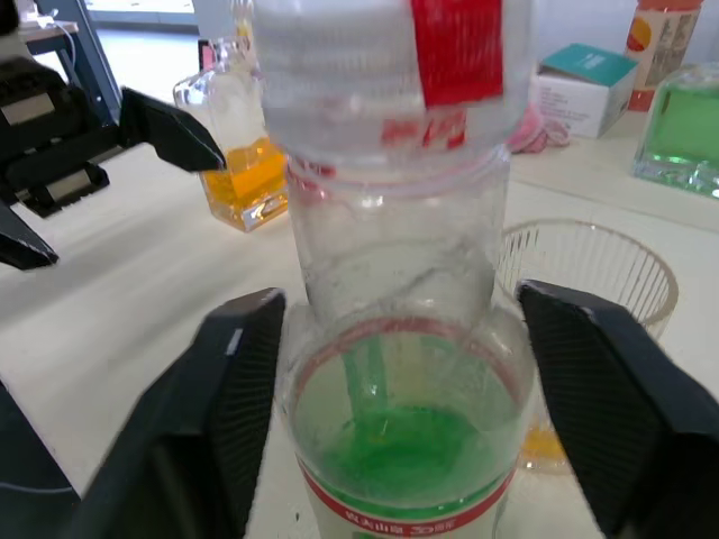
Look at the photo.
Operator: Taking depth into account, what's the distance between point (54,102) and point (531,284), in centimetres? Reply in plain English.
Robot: The direct distance between point (54,102) and point (531,284) works out to 21 centimeters.
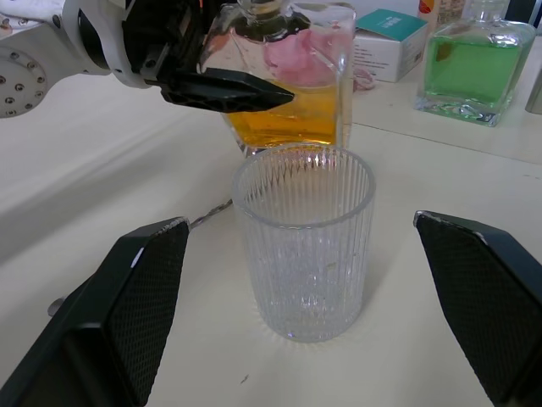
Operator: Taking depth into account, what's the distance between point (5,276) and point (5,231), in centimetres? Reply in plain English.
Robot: The direct distance between point (5,276) and point (5,231) works out to 6 centimeters.
